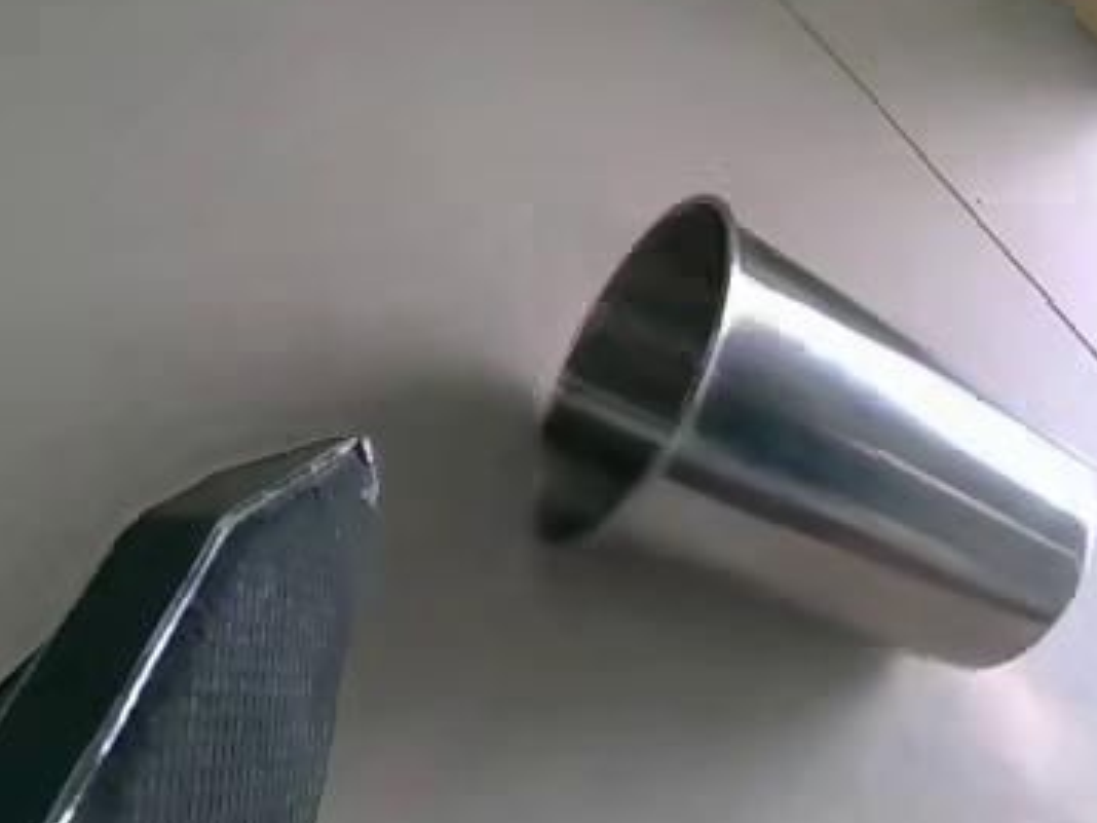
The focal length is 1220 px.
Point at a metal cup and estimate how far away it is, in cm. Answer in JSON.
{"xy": [811, 445], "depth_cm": 17.0}
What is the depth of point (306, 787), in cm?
8.5
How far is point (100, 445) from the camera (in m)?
0.17
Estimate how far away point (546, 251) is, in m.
0.23
